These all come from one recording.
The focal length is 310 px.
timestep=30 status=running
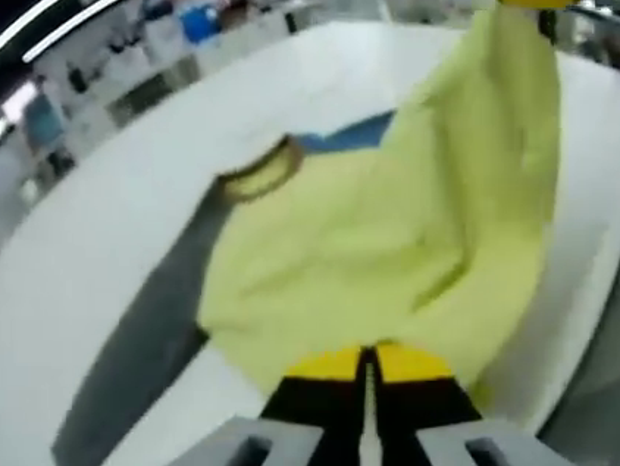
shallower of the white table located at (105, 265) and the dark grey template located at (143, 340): the dark grey template
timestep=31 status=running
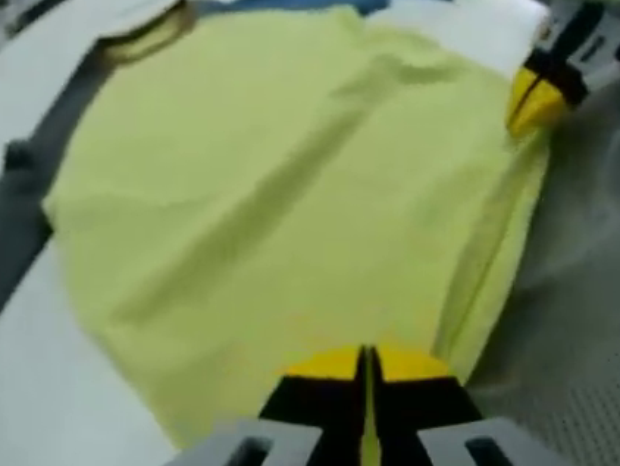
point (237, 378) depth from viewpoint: 12 cm
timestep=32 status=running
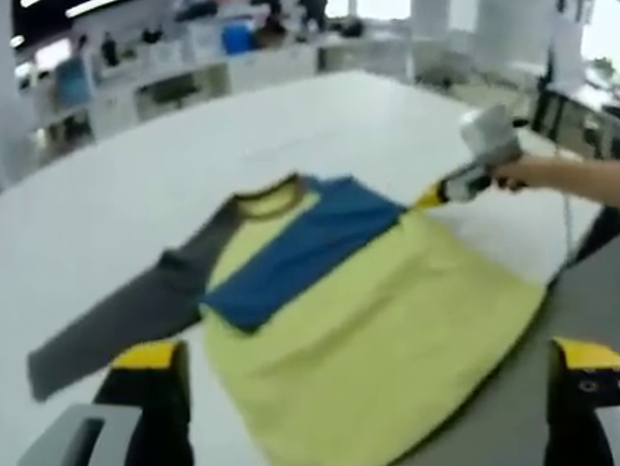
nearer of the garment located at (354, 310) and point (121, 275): the garment located at (354, 310)
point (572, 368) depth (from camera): 7 cm
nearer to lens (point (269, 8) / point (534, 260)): point (534, 260)
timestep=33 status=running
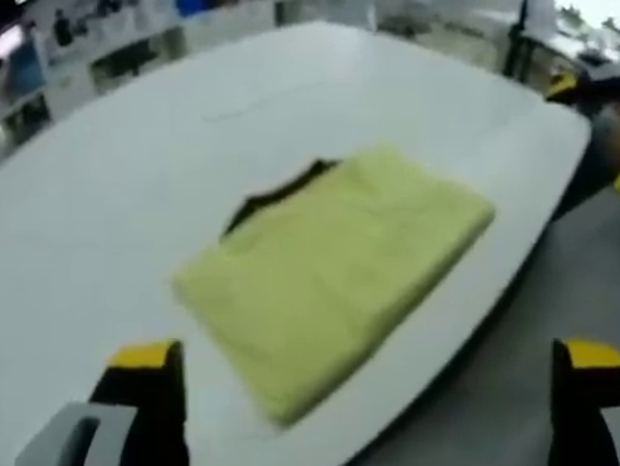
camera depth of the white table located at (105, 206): 45 cm
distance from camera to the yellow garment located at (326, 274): 33 cm
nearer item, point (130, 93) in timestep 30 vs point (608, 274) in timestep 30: point (608, 274) in timestep 30
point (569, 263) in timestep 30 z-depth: 21 cm
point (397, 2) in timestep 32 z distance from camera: 388 cm
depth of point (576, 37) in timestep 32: 63 cm
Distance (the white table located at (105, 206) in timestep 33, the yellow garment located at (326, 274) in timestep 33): 40 cm
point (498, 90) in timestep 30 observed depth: 16 cm
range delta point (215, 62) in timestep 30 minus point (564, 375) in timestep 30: 190 cm
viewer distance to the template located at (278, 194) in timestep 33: 40 cm
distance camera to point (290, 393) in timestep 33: 25 cm
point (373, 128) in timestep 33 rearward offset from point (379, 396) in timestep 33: 28 cm
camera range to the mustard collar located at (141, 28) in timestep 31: 26 cm
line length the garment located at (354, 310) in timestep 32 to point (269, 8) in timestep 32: 528 cm
